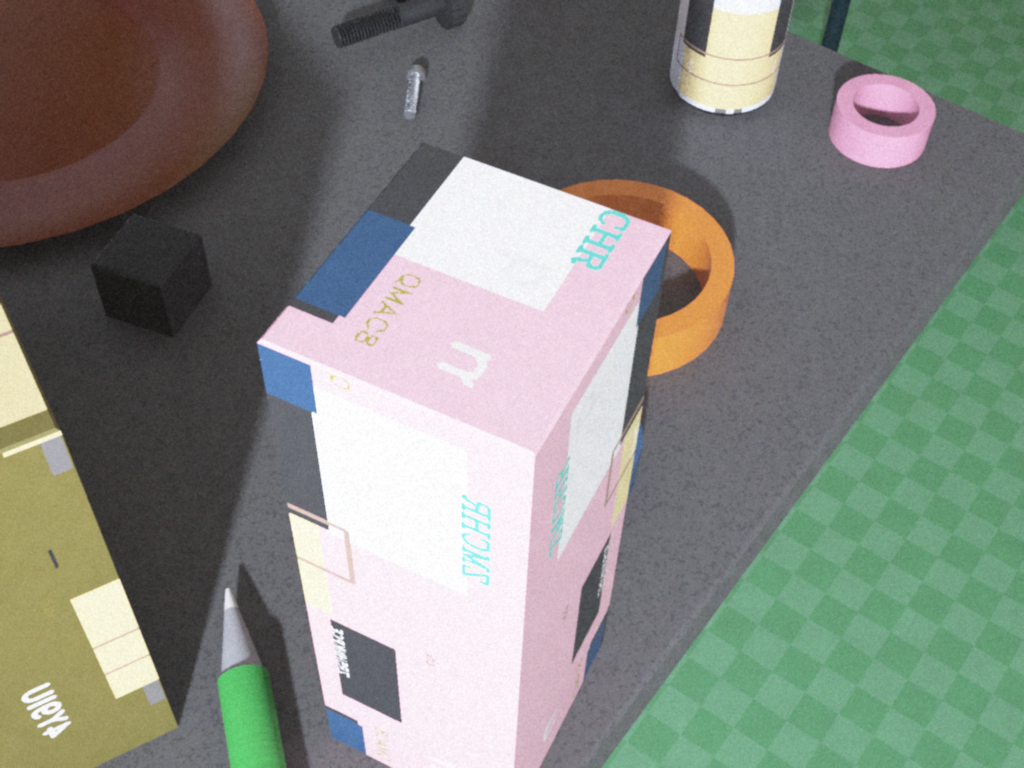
How far into the scene is the bolt at pixel [399, 19], counting from the camera? Give it in m. Round it. Digits only. 0.68
Is the box at pixel [463, 455] nearer the camera than point [238, 72], or is it the reverse? box at pixel [463, 455]
What distance separates point [15, 196] from the box at pixel [463, 455]? Give it in m. Round it. Digits only. 0.39
Give me the direct distance from the bolt at pixel [399, 19] to the cube at pixel [152, 275]. Give it in m. Round it. Digits only. 0.22
